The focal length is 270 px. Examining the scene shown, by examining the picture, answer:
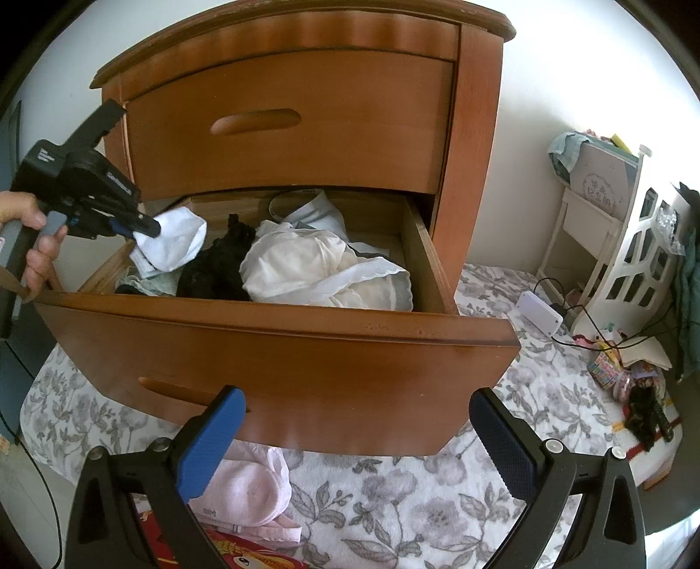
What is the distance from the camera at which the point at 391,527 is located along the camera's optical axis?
0.24 meters

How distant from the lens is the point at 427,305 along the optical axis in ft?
0.72

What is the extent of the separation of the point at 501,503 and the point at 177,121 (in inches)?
24.04

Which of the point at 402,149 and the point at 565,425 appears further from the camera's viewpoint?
the point at 565,425

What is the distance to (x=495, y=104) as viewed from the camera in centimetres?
17.8

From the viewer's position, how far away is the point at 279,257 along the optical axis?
0.22 m

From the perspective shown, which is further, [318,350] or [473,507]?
[473,507]

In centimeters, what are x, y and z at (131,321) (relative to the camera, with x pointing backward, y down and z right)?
(-11.1, 0.7, -12.4)

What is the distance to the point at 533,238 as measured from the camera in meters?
0.64

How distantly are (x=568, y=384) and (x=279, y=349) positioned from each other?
539 millimetres

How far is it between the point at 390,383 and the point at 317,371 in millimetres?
36

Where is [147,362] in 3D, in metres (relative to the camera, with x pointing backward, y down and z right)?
(-0.135, 0.036, -0.135)

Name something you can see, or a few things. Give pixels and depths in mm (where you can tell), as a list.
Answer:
- black lace garment [219,267]
- white adapter [540,313]: 487 mm
- white shelf [613,245]
- pink garment [245,490]: 225 mm
- floral sheet [394,504]: 260 mm
- cream-white garment [320,267]: 216 mm

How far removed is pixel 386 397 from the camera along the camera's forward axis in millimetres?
136

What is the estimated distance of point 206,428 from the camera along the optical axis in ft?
0.24

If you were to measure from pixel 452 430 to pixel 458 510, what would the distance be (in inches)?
7.78

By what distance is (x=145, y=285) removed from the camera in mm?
205
